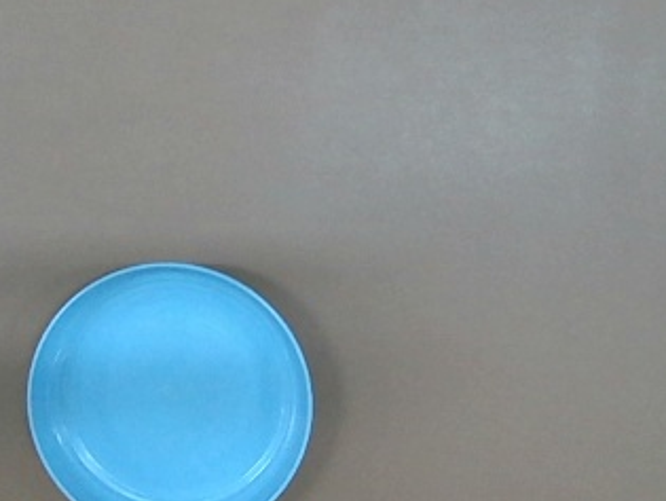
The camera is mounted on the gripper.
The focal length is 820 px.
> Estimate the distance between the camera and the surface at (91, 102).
About 56.5 centimetres.
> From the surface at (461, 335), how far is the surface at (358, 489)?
About 13.4 centimetres.
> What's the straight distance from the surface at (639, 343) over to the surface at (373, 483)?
About 21.2 centimetres.
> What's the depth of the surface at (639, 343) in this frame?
About 58.3 centimetres.
